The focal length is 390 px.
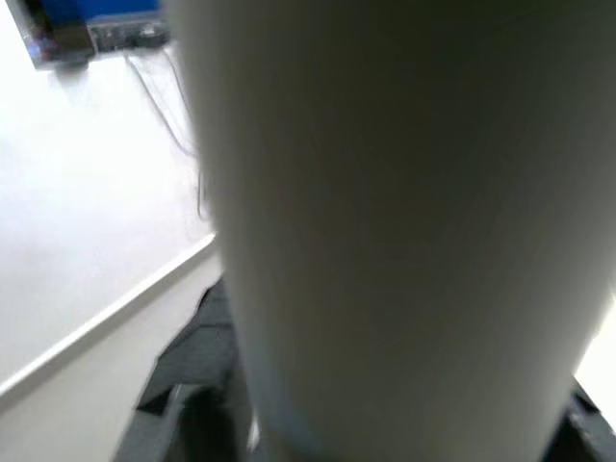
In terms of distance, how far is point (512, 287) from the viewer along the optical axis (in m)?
0.054

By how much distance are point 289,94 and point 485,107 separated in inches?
0.98

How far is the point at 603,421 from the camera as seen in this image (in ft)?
0.238

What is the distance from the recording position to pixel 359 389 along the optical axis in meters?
0.067

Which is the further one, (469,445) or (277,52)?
(469,445)

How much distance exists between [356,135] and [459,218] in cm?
1.8

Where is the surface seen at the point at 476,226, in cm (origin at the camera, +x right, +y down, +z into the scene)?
(2.3, 0.0, 5.3)

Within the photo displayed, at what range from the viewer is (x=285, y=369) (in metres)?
0.070

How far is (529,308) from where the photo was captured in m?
0.054

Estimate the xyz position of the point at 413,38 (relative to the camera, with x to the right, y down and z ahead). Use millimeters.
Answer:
(12, -22, 45)

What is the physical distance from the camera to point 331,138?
0.168ft

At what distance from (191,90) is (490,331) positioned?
2.23 inches

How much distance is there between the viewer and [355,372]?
0.063m

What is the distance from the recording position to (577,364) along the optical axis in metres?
0.063

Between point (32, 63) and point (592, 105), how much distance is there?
1137mm

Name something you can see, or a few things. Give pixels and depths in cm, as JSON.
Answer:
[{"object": "white leg", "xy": [403, 221], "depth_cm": 5.2}]
